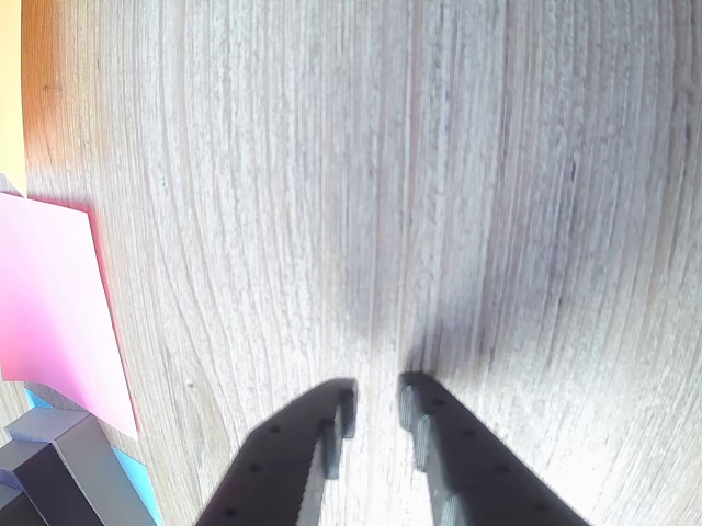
### Distance from camera: which is greater, the spot at pixel (207, 288) or the spot at pixel (500, 246)?
Options: the spot at pixel (207, 288) | the spot at pixel (500, 246)
the spot at pixel (207, 288)

### distance from the spot at pixel (327, 311) to the spot at pixel (621, 493)?
Options: 12 cm | 6 cm
12 cm

### which one closer to camera, the spot at pixel (621, 493) or the spot at pixel (654, 119)?
Options: the spot at pixel (621, 493) | the spot at pixel (654, 119)
the spot at pixel (654, 119)

